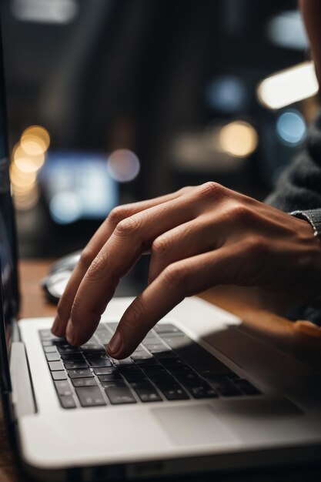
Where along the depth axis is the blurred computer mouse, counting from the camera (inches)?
I'd say 43.5 in.
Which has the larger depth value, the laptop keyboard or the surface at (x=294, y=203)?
The surface at (x=294, y=203), I'd say.
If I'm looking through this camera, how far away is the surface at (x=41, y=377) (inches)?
Maybe 28.5 in.
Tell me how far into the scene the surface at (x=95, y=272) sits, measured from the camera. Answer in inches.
Its depth is about 30.9 in.
